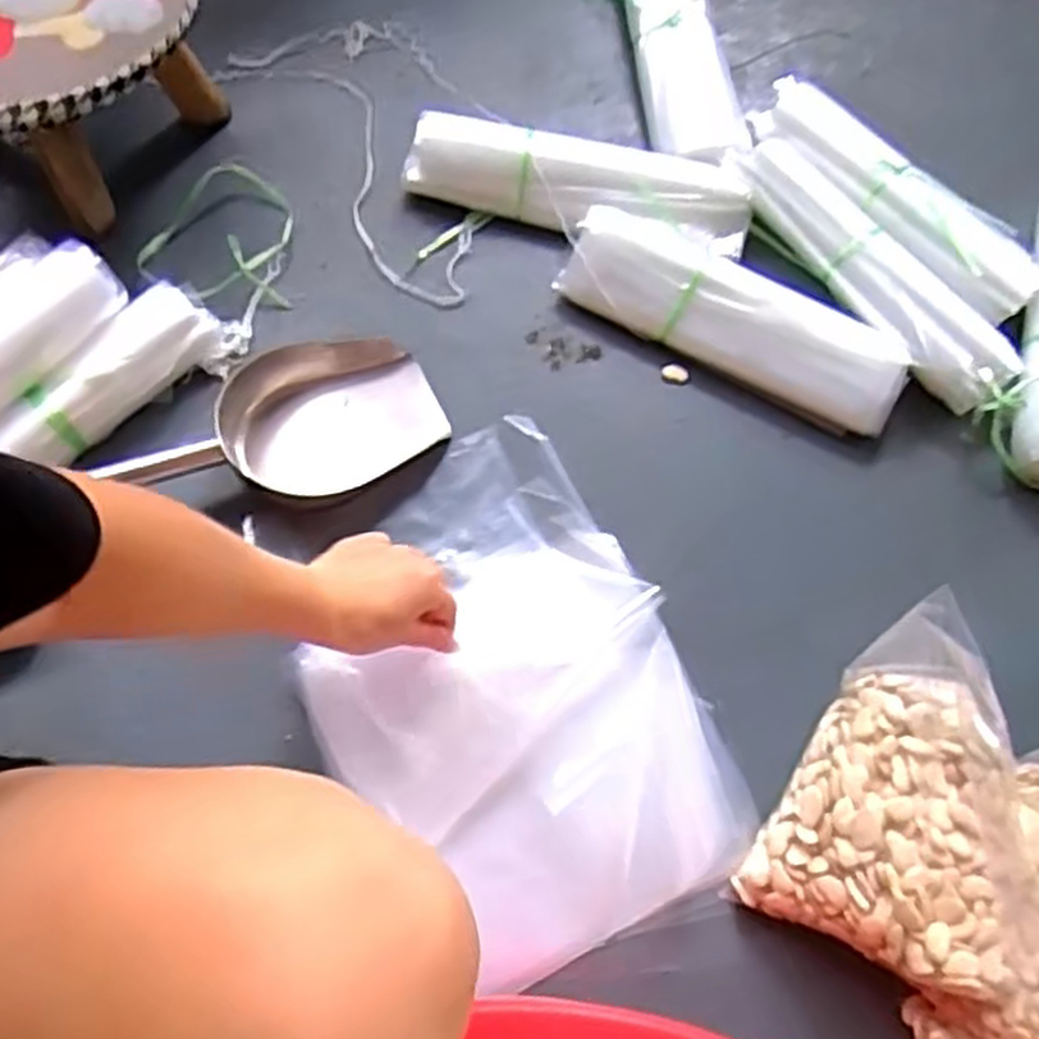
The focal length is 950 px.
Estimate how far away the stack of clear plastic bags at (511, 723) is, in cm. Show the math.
Opposite edges: (444, 453), (729, 873)
Physical size ≈ 35.2 cm
Size in the image = √((729 - 444)² + (873 - 453)²) = 508 px
Distance from the camera = focal length × physical size / size in the image = 950 × 35.2 / 508 = 65.8 cm
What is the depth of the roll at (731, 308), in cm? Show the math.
Opposite edges: (574, 241), (896, 401)
Physical size ≈ 29.3 cm
Size in the image = √((896 - 574)² + (401 - 241)²) = 360 px
Distance from the camera = focal length × physical size / size in the image = 950 × 29.3 / 360 = 77.3 cm
